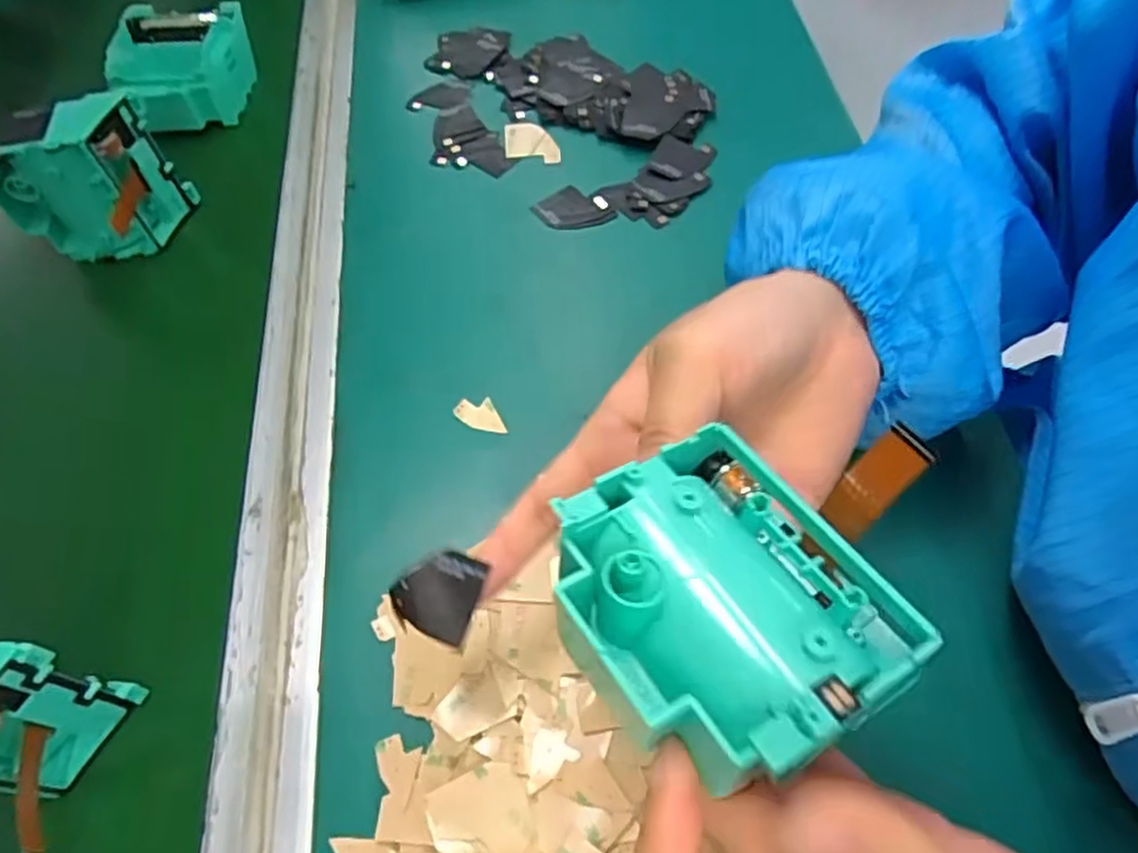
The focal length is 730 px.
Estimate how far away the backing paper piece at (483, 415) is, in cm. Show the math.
Opposite edges: (453, 412), (504, 422)
Actual span ≈ 2.4 cm
Apparent span = √((504 − 453)² + (422 − 412)²) = 52 px
Distance = focal length × actual span / apparent span = 730 × 2.4 / 52 = 33.7 cm
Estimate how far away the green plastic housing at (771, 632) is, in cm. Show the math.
Opposite edges: (553, 499), (816, 758)
Actual span ≈ 8.5 cm
Apparent span = √((816 − 553)² + (758 − 499)²) = 369 px
Distance = focal length × actual span / apparent span = 730 × 8.5 / 369 = 16.8 cm
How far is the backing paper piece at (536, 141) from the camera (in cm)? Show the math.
Opposite edges: (504, 141), (560, 150)
Actual span ≈ 3.4 cm
Apparent span = √((560 − 504)² + (150 − 141)²) = 57 px
Distance = focal length × actual span / apparent span = 730 × 3.4 / 57 = 43.5 cm
